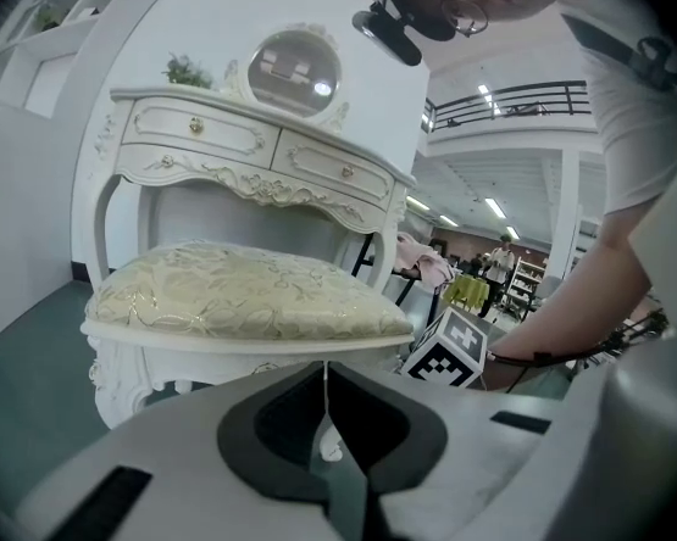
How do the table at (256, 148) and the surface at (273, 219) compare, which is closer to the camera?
The table at (256, 148) sits closer.
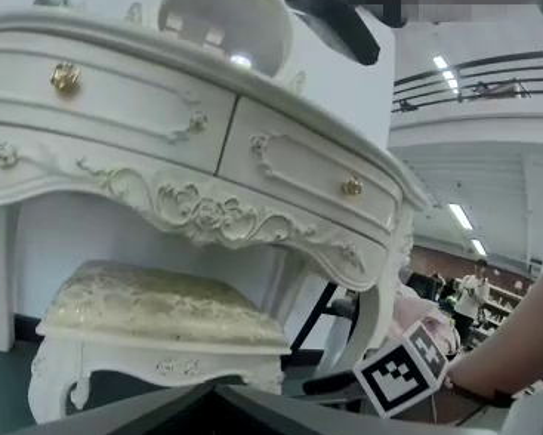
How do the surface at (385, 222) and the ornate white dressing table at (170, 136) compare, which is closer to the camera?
The ornate white dressing table at (170, 136) sits closer.
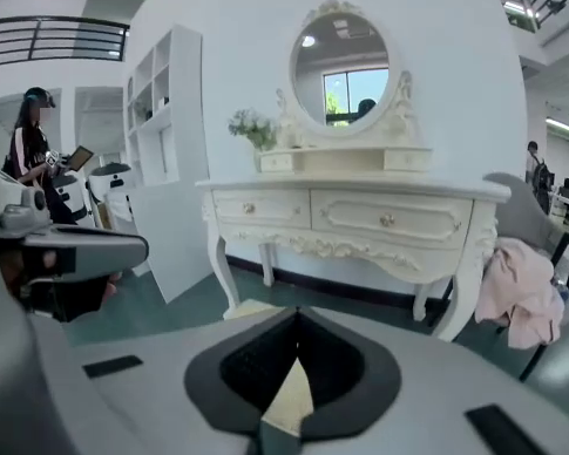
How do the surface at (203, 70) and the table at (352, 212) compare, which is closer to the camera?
The table at (352, 212) sits closer.
